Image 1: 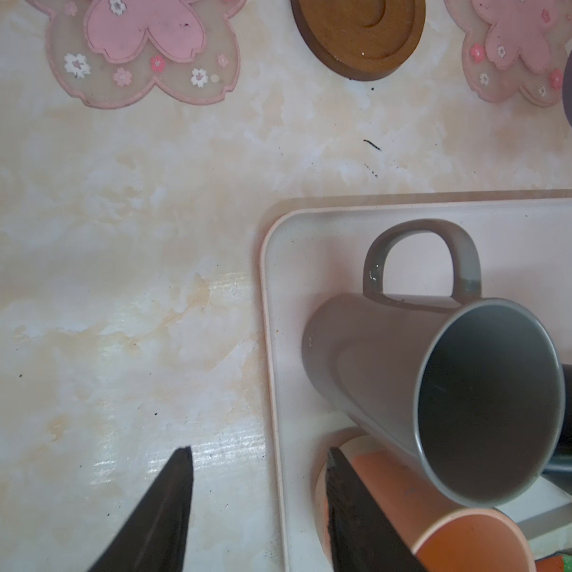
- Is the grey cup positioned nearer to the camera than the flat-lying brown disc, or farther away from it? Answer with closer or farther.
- Closer.
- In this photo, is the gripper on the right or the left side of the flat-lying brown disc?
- Left.
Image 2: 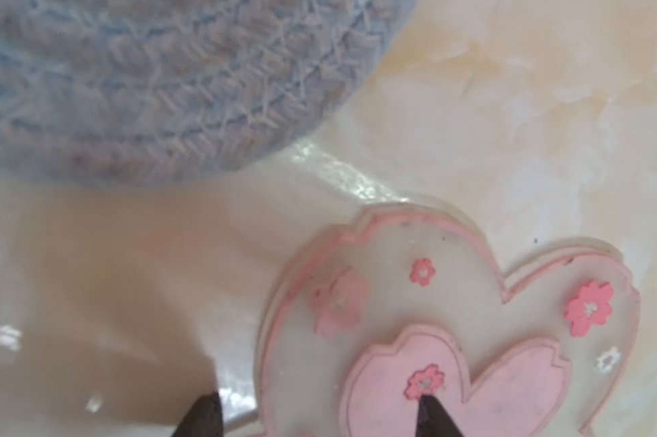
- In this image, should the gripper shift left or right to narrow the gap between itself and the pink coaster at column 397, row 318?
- Right.
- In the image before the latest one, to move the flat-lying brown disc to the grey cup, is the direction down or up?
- Down.
